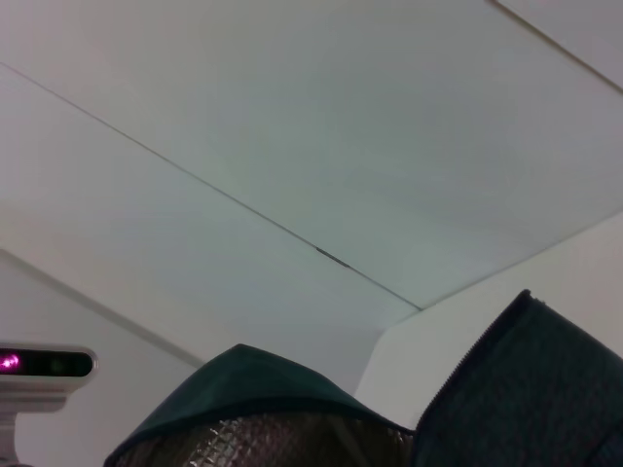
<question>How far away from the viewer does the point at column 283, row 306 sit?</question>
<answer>About 86.3 cm.</answer>
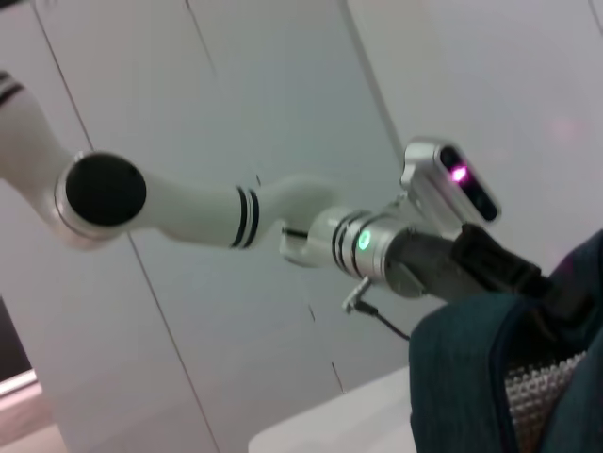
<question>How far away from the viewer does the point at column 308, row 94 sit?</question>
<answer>About 154.7 cm.</answer>
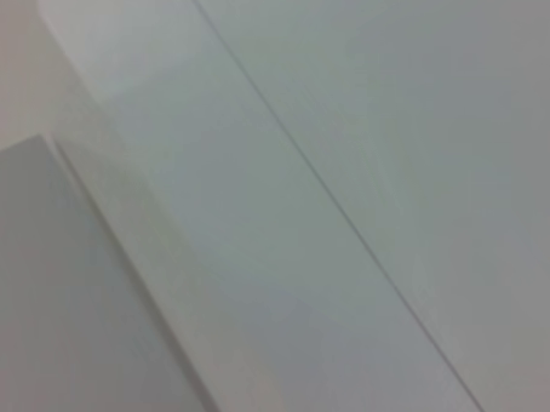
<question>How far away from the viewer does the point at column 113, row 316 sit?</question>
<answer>About 148.1 cm.</answer>
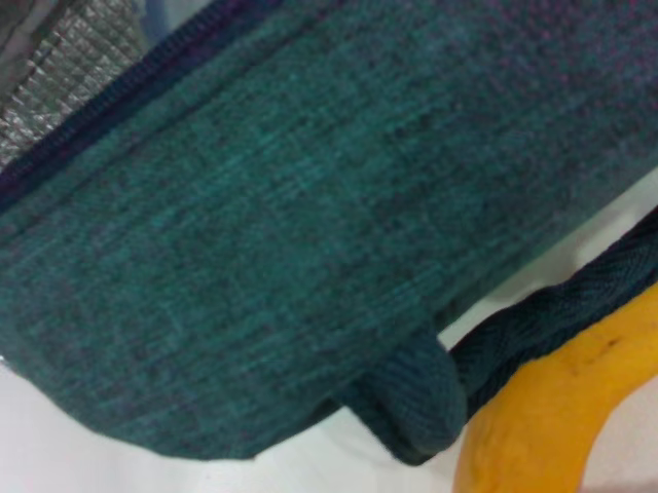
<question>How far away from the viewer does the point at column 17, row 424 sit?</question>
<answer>About 25.7 cm.</answer>
